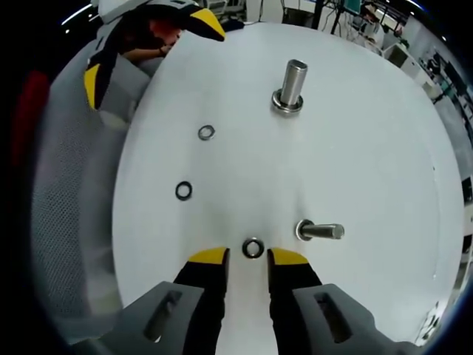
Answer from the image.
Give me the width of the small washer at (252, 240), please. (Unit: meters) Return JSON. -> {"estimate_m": 0.018}
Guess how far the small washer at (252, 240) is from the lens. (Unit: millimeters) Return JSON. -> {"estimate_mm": 128}
